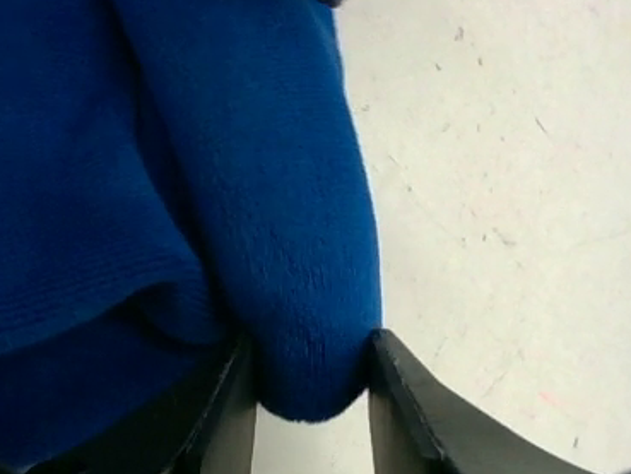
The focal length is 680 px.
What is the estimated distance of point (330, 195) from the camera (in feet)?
0.48

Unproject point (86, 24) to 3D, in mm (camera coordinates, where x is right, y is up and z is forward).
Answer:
(-48, 44, 142)

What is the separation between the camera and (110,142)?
0.452 feet

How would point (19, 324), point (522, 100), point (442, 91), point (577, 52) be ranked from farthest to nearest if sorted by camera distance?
point (577, 52) > point (522, 100) > point (442, 91) > point (19, 324)

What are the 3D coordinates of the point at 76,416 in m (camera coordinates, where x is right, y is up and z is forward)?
(-0.051, -0.038, 0.141)

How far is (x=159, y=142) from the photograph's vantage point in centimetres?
14.4

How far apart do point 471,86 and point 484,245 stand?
61 mm

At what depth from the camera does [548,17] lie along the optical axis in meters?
0.30

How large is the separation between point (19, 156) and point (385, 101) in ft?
0.43

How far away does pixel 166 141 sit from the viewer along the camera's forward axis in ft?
0.47

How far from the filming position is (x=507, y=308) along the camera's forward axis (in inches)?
10.53

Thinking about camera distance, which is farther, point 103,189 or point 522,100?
point 522,100

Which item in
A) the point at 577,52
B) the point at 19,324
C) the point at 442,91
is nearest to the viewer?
the point at 19,324

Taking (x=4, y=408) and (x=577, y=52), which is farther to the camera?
(x=577, y=52)

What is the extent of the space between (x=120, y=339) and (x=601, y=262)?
0.25 metres

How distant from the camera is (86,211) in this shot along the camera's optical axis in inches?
5.05

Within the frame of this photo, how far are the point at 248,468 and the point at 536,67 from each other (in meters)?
0.22

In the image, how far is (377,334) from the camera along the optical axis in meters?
0.14

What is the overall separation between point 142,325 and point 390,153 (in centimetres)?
11.1

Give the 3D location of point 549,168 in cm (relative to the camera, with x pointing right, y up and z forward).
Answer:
(10.2, 3.0, 29.5)

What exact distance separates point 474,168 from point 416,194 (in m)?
0.04

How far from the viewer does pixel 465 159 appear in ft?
0.83

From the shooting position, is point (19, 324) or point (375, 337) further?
point (375, 337)
